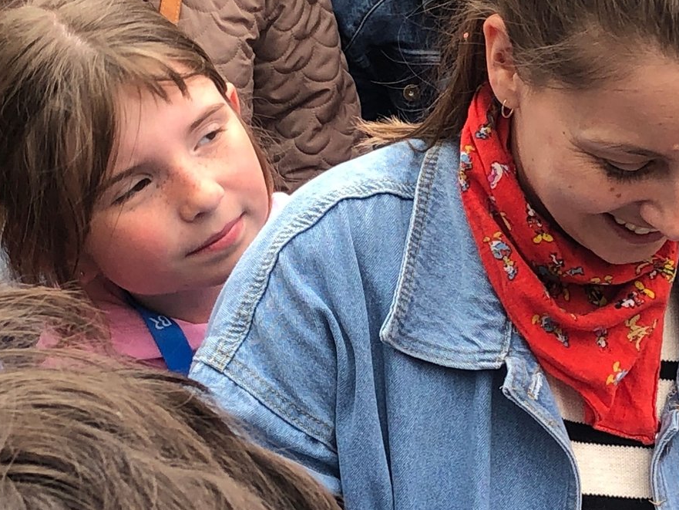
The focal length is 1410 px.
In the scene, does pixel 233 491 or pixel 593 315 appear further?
pixel 593 315

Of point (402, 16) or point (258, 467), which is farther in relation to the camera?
point (402, 16)

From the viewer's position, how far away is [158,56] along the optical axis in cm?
212

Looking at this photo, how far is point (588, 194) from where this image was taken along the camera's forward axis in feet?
5.10

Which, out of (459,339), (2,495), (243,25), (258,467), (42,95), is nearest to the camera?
(2,495)

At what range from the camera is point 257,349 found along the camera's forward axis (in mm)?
1603

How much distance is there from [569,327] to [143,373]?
710 mm

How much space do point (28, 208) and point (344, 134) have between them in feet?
3.33

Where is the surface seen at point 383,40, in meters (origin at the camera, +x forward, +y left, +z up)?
(3.25, -0.10, 0.49)

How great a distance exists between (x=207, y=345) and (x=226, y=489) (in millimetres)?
672

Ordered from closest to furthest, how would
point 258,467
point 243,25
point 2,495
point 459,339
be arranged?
point 2,495 → point 258,467 → point 459,339 → point 243,25

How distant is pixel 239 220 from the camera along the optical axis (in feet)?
6.93

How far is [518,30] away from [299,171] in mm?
1340

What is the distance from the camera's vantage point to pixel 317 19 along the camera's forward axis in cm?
294

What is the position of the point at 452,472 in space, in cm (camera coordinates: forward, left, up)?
(162, -13, -25)

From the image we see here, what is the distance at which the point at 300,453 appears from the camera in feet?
5.27

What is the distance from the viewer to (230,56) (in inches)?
109

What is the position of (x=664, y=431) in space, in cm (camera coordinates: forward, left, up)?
(165, -39, -21)

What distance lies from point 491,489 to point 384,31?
5.86 ft

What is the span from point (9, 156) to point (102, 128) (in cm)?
16

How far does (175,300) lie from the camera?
219cm

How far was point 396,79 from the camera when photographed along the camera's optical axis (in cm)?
325

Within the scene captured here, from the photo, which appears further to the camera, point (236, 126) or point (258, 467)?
point (236, 126)
